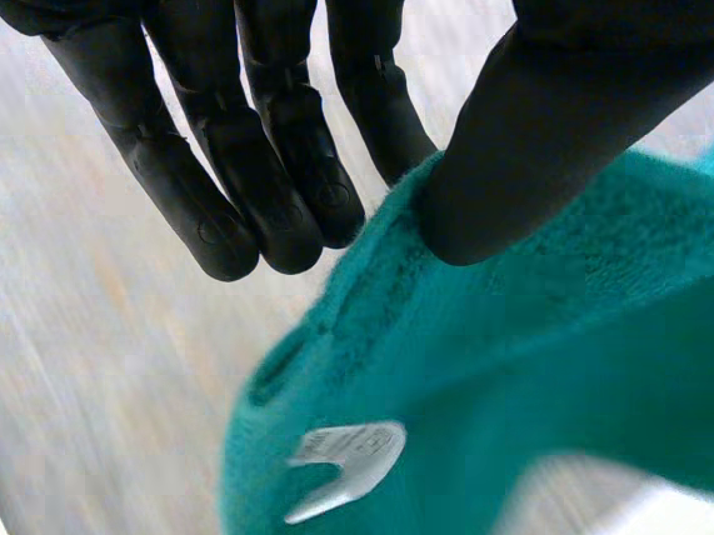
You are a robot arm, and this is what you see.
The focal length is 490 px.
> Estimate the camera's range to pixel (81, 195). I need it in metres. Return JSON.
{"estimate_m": 0.607}
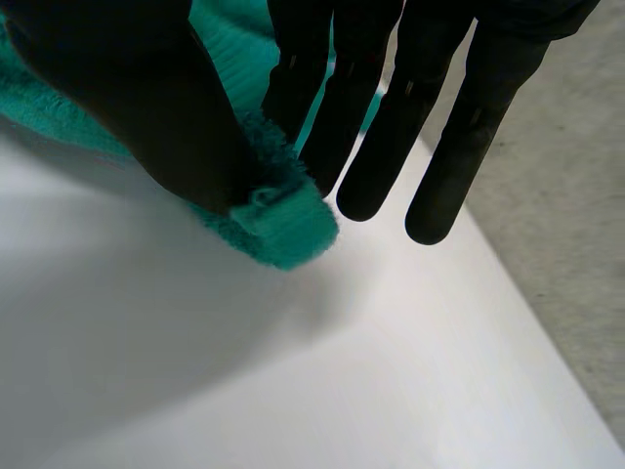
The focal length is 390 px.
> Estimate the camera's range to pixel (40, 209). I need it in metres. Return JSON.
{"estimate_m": 0.121}
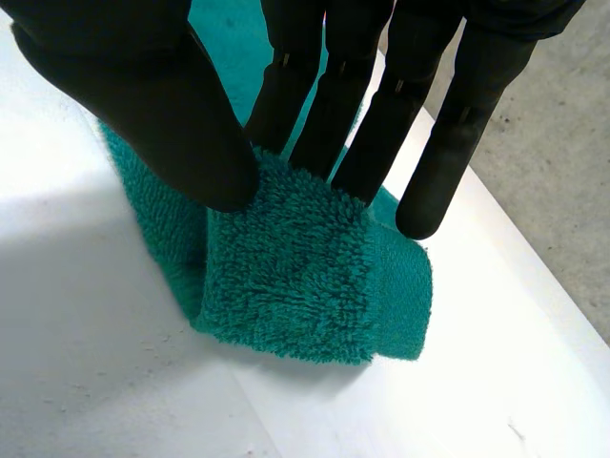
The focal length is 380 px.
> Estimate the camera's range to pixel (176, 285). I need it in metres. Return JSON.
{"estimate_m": 0.140}
